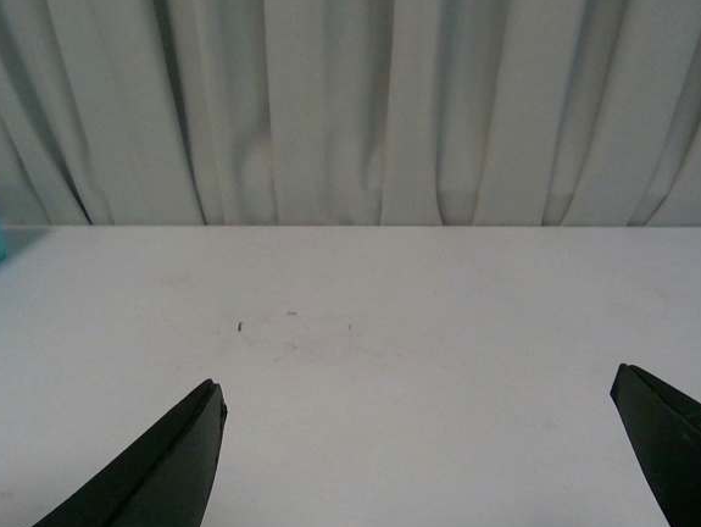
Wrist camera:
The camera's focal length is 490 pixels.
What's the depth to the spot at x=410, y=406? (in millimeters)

438 mm.

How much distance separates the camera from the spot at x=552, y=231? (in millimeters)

713 mm.

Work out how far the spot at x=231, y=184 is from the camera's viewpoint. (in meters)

0.65 m.

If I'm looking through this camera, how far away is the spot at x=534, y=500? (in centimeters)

35 cm.

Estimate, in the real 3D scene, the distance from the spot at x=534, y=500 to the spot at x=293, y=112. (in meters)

0.47 m.

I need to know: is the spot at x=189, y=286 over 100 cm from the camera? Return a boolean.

False

